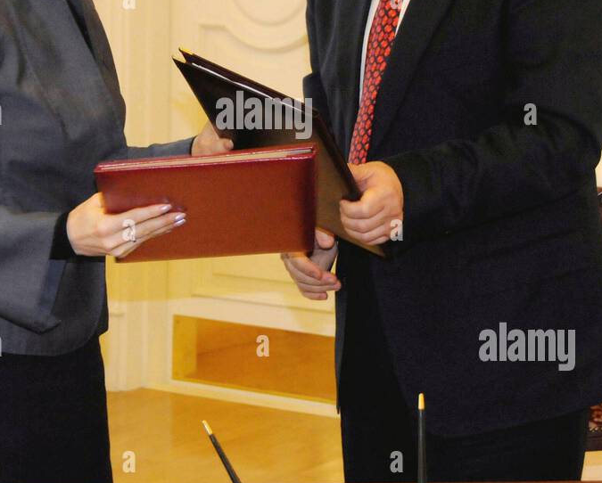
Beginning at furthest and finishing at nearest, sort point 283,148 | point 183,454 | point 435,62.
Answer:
point 183,454, point 435,62, point 283,148

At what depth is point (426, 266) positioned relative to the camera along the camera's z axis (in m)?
2.16

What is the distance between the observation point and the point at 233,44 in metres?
5.29

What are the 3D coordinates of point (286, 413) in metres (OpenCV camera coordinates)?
(-0.06, 0.66, 5.30)

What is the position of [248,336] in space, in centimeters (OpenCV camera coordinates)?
(-22, 39, 558)

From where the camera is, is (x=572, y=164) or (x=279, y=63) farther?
(x=279, y=63)

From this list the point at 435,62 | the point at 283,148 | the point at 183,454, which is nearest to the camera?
the point at 283,148

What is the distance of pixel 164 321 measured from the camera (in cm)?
553

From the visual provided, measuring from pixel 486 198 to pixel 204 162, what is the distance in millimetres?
501

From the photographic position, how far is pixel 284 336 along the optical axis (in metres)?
5.52

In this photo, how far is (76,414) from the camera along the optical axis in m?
2.18

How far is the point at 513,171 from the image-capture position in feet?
6.73

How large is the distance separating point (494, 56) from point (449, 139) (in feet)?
0.49

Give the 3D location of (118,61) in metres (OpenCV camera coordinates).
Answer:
(-0.71, -0.70, 5.25)

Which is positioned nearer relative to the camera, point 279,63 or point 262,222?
point 262,222

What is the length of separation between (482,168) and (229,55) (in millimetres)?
3363

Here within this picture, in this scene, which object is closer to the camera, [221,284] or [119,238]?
[119,238]

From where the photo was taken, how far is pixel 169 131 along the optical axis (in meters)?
5.44

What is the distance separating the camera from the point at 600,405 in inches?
108

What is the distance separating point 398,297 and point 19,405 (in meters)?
0.62

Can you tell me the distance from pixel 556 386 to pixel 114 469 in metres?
2.83

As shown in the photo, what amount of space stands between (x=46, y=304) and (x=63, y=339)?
0.41ft

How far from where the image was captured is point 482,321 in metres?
2.12
